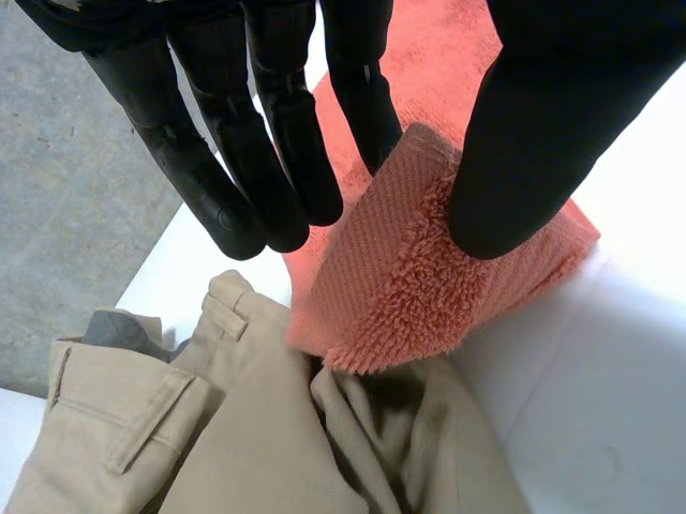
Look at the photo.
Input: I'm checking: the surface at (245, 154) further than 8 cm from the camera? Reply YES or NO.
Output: YES.
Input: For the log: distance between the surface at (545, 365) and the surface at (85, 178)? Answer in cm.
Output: They're about 56.2 cm apart.
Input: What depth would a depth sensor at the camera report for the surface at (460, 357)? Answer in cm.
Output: 15.3 cm.
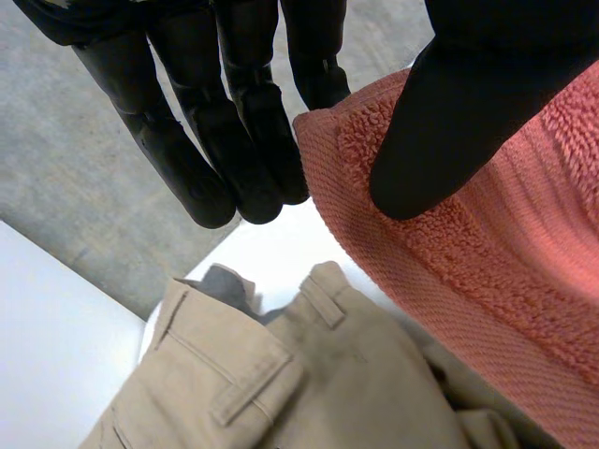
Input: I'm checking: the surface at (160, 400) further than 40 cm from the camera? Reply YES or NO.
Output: NO.
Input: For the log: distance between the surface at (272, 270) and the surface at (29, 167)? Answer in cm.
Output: They're about 37.1 cm apart.
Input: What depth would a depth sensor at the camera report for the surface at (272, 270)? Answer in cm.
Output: 40.6 cm.
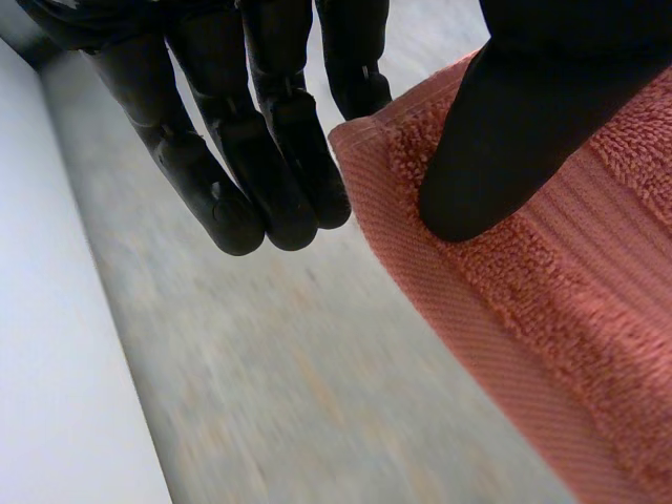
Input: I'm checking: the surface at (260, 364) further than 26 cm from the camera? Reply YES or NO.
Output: YES.
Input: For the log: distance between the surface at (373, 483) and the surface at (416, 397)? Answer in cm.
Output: They're about 8.3 cm apart.
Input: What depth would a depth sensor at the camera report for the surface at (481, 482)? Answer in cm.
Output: 33.8 cm.
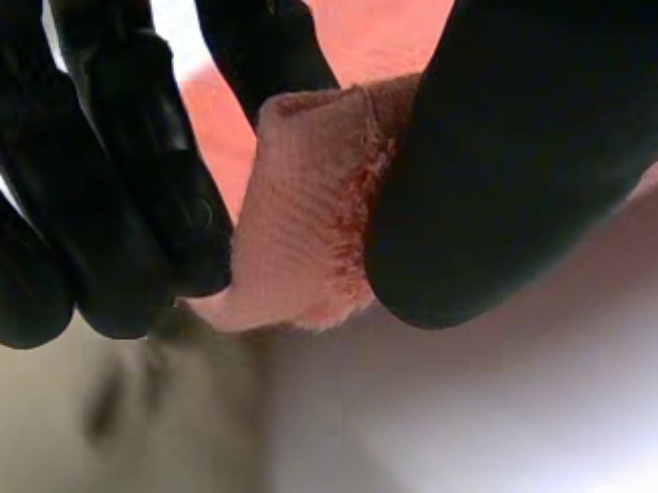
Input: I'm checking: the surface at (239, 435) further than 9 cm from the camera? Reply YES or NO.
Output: YES.
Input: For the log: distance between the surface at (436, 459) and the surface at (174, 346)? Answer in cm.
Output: They're about 8.6 cm apart.
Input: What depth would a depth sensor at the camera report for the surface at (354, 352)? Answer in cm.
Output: 24.1 cm.
